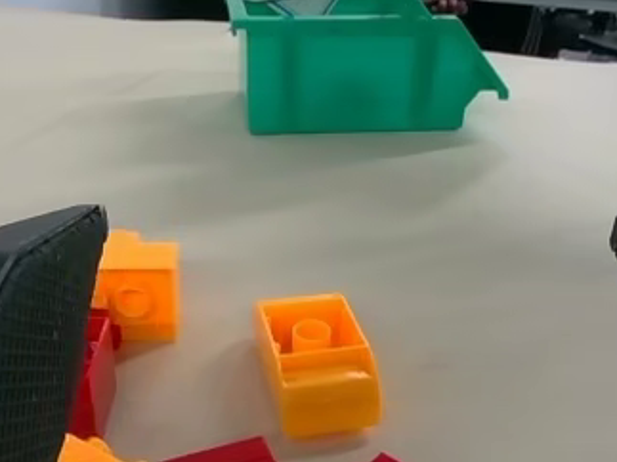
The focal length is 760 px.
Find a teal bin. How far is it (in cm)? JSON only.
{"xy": [417, 58], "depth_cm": 45.0}
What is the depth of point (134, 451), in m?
0.222
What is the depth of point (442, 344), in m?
0.271
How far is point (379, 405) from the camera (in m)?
0.231
